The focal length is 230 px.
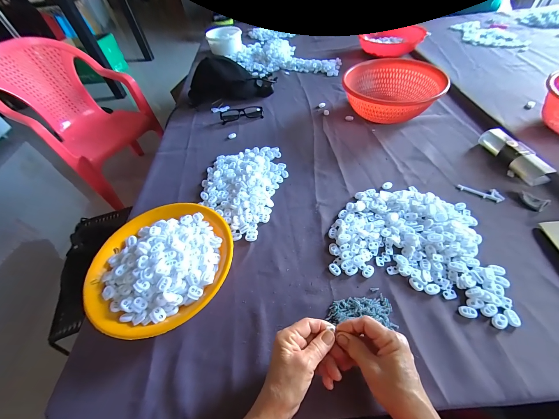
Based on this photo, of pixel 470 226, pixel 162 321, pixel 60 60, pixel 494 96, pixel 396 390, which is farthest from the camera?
pixel 60 60

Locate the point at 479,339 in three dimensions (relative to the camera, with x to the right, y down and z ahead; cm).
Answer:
(28.0, 18.2, 32.8)

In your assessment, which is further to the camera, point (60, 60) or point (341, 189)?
point (60, 60)

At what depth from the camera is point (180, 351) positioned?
1.137 ft

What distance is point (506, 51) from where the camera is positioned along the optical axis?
89.7cm

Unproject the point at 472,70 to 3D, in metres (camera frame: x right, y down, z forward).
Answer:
(0.668, -0.482, 0.810)

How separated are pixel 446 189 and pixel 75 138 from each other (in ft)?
5.140

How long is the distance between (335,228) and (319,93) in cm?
57.1

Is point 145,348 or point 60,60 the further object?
point 60,60

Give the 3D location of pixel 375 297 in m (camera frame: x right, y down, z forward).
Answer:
(0.151, 0.138, 0.368)

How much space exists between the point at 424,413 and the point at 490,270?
10.22 inches

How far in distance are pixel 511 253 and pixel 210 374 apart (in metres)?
0.523

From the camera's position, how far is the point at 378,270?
396 millimetres

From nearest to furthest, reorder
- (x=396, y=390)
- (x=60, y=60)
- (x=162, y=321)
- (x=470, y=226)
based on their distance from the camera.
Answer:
(x=396, y=390), (x=162, y=321), (x=470, y=226), (x=60, y=60)

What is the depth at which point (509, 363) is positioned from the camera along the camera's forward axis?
30.6 cm

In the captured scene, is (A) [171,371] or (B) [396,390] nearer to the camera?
(B) [396,390]

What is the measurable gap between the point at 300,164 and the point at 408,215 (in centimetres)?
26.6

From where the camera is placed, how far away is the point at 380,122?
25.56 inches

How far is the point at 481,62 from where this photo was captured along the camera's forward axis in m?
0.846

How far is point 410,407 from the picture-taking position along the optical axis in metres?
0.231

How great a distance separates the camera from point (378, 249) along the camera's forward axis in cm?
42.0

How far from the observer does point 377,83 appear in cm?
72.0

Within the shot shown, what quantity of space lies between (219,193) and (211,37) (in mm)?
1026
